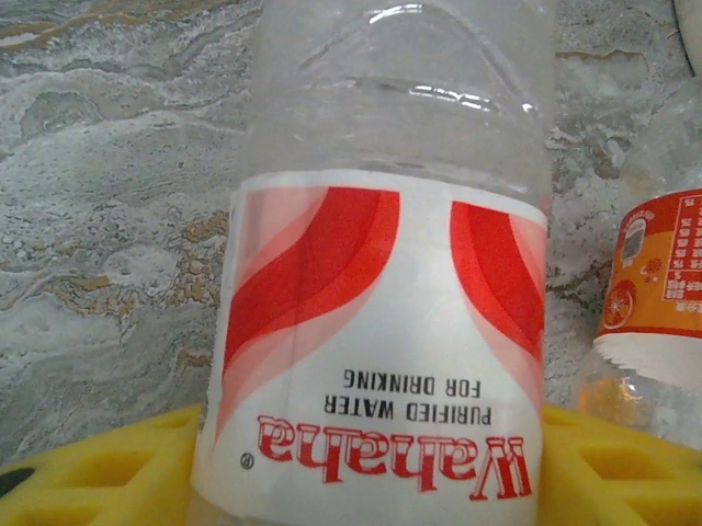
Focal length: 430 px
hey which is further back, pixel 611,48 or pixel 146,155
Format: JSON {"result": "pixel 611,48"}
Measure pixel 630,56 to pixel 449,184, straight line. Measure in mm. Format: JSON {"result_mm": 163}
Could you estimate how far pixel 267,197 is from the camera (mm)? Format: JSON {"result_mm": 66}
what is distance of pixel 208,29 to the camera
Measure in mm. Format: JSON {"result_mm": 127}
